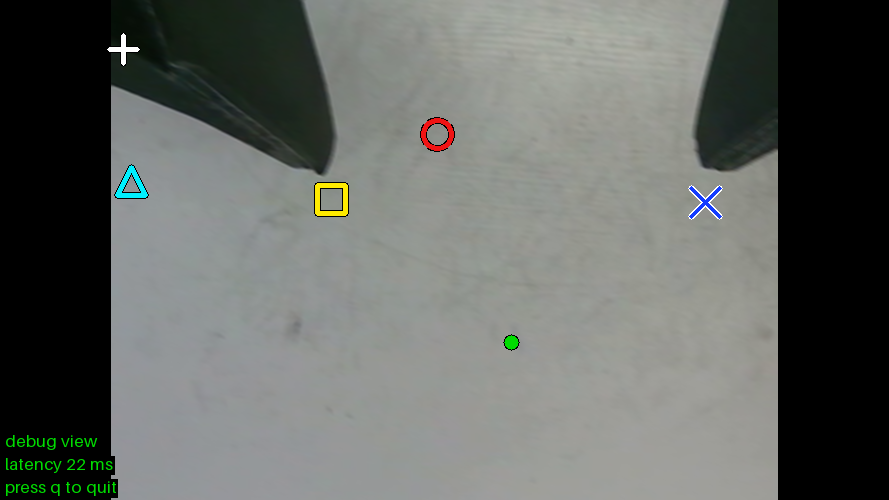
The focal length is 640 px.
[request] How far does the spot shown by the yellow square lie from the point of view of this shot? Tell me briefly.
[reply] Close to 444 millimetres.
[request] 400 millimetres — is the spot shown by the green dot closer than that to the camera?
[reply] No.
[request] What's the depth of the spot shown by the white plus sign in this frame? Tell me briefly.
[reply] 79 millimetres from the camera.
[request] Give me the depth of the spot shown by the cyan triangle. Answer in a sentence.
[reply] It's 430 millimetres away.
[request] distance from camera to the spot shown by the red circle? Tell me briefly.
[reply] Roughly 427 millimetres from the viewpoint.
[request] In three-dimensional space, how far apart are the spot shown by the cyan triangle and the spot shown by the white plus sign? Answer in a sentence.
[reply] They're about 387 millimetres apart.
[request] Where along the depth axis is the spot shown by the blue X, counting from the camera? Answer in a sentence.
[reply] The depth is 462 millimetres.
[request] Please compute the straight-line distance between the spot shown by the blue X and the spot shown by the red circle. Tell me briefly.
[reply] Just about 206 millimetres.
